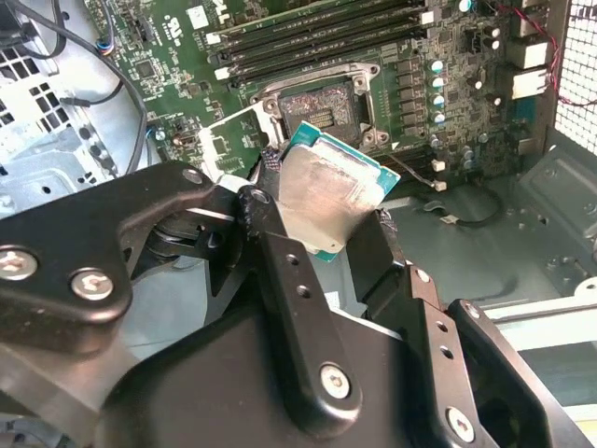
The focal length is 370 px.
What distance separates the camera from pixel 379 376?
77mm

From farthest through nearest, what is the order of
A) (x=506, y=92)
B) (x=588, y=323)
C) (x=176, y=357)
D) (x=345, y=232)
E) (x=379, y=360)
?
(x=506, y=92), (x=588, y=323), (x=345, y=232), (x=379, y=360), (x=176, y=357)

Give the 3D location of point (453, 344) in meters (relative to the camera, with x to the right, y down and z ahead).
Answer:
(0.038, 0.030, 0.089)

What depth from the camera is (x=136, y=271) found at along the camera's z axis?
91 millimetres

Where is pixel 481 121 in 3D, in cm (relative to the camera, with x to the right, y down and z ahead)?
(15.1, -8.2, 30.0)

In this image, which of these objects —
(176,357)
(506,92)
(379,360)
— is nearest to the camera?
(176,357)

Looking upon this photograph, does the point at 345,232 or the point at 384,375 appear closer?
the point at 384,375

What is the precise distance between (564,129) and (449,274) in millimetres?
128

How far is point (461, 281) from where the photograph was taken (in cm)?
25.3

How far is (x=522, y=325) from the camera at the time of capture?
0.218m

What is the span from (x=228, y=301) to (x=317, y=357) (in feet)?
0.128

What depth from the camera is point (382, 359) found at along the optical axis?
81mm

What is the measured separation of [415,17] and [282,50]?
95 mm

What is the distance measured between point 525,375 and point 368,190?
0.078m

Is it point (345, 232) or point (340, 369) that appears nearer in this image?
point (340, 369)

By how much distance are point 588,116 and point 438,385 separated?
0.778 ft

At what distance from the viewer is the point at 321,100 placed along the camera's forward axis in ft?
0.945

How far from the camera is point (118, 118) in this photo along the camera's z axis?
0.316m

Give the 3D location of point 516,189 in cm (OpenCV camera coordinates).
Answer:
(16.9, -2.6, 28.3)

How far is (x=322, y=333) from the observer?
2.76 inches

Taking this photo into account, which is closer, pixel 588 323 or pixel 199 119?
pixel 588 323

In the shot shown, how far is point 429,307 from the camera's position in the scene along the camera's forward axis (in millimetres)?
99

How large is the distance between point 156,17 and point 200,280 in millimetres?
208
